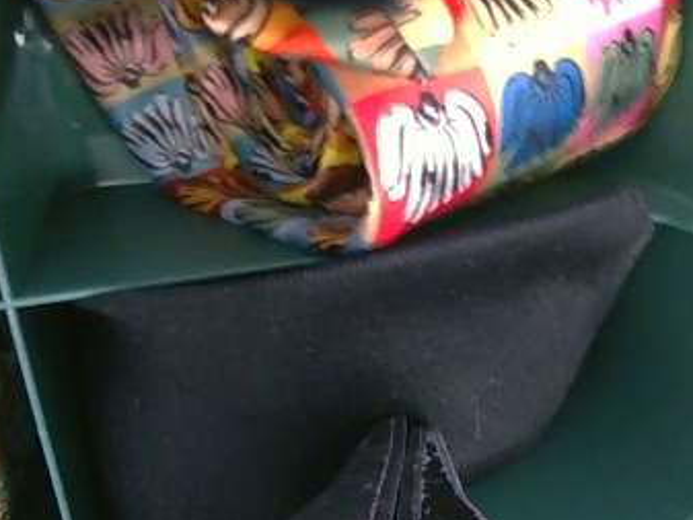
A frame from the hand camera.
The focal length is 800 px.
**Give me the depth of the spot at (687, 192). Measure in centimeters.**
14.3 centimeters

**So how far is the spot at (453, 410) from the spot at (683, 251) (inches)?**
2.1 inches

